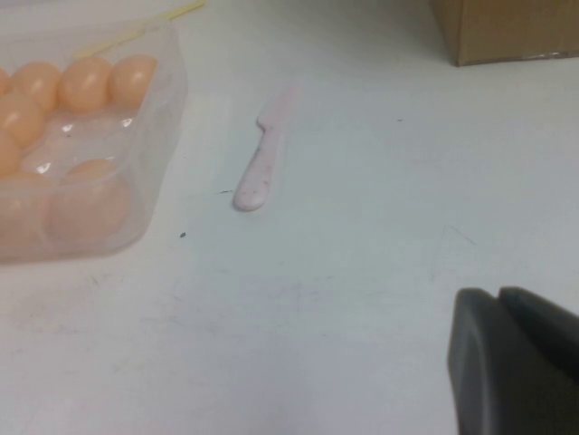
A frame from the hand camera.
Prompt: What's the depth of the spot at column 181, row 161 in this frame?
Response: Around 40.0 cm

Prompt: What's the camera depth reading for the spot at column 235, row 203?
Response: Around 35.2 cm

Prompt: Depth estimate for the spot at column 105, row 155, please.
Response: Around 40.5 cm

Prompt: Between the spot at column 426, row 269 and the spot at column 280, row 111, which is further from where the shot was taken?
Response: The spot at column 280, row 111

